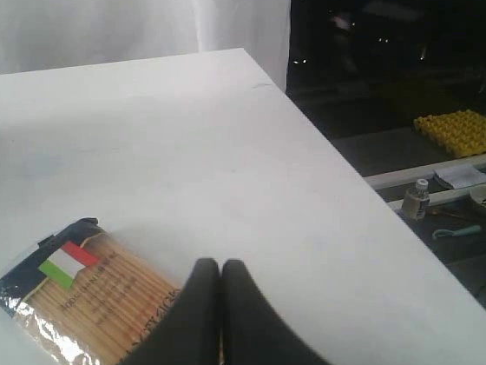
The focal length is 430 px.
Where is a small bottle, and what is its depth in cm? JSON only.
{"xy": [417, 197], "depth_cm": 102.2}
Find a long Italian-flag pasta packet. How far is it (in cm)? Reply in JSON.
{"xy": [82, 295], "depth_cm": 30.0}
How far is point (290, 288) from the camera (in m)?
0.334
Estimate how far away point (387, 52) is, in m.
1.816
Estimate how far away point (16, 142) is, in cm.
50.4
